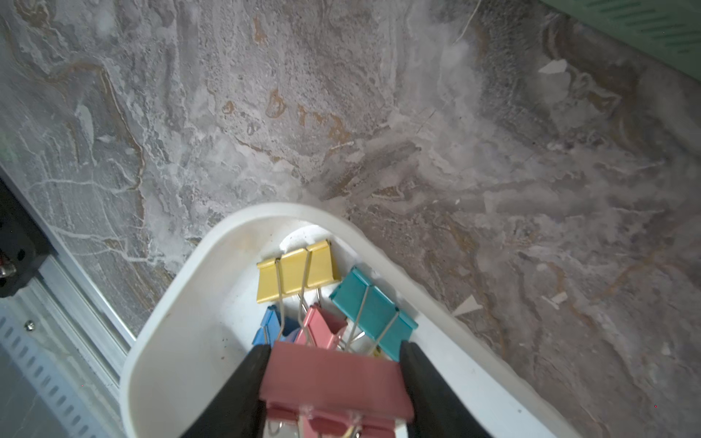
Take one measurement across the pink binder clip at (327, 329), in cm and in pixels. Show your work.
Actual span ≈ 2.6 cm
Edge pixels: (304, 319), (341, 336)
Span in pixels = √((341 - 304)² + (336 - 319)²) = 41 px
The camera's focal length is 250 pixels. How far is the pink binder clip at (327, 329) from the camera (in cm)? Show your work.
Depth = focal length × actual span / span in pixels = 250 × 2.6 / 41 = 15.9 cm
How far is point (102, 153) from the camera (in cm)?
18.5
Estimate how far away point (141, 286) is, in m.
0.19
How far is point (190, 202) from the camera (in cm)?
17.5
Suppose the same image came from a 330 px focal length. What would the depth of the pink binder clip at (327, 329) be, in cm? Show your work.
Depth = focal length × actual span / span in pixels = 330 × 2.6 / 41 = 20.9 cm
